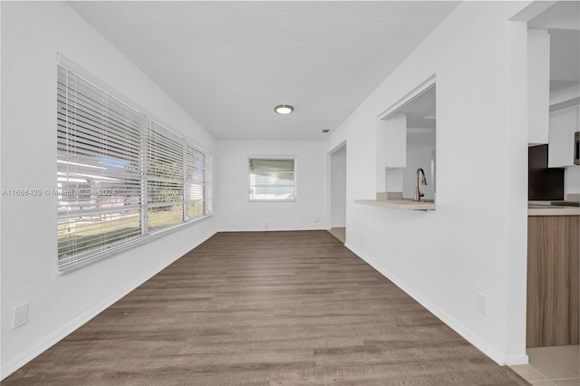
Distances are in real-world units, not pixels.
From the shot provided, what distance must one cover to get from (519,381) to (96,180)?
3.48 metres

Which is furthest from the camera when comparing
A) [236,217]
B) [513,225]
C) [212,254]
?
[236,217]

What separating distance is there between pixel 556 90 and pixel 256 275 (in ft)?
16.1

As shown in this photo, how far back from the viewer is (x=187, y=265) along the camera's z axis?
364 centimetres

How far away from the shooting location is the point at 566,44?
2.32 metres

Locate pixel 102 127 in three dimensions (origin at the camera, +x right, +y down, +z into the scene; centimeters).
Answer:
(-180, -63, 231)

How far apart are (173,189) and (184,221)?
763 millimetres

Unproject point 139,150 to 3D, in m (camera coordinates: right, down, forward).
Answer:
(-1.85, -0.52, 2.94)

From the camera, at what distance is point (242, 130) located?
580 centimetres

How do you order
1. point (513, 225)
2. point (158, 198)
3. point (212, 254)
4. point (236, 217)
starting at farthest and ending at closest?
point (236, 217)
point (212, 254)
point (158, 198)
point (513, 225)

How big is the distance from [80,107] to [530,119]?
3.47 meters

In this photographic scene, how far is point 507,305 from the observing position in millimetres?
1511

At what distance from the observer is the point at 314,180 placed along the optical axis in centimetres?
709

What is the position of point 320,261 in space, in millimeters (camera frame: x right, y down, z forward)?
(489, 1101, 3857)

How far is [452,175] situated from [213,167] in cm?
558

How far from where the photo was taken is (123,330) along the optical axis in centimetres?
194

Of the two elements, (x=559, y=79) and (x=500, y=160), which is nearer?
(x=500, y=160)

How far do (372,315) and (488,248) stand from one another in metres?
1.09

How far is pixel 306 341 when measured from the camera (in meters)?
1.80

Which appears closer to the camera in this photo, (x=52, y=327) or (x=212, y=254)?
(x=52, y=327)

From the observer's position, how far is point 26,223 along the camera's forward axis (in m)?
1.57

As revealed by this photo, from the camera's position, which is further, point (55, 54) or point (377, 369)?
point (55, 54)

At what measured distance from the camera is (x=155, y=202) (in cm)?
335
